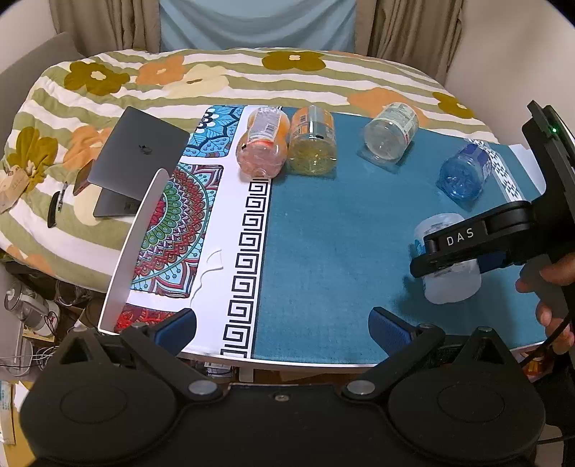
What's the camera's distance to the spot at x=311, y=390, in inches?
Around 2.4in.
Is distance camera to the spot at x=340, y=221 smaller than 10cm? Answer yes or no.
No.
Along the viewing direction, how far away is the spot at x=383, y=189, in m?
Around 0.319m.
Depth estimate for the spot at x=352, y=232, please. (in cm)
Around 28.4cm.
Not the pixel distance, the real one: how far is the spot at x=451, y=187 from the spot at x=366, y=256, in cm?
Around 17.6cm.
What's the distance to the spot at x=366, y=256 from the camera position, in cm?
Around 27.0cm.
